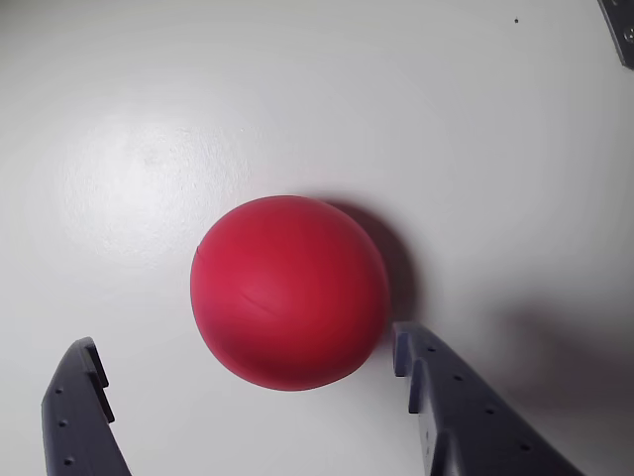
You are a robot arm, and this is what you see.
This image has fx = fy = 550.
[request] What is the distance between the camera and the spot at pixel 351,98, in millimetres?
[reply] About 205 mm.
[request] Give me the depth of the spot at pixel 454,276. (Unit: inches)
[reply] About 8.2 in.
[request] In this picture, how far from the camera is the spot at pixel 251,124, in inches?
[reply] About 8.2 in.
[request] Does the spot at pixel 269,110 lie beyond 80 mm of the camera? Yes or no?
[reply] Yes.
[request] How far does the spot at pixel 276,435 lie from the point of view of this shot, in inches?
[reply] About 8.4 in.
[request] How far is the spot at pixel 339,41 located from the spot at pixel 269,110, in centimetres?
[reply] About 3.9 cm.
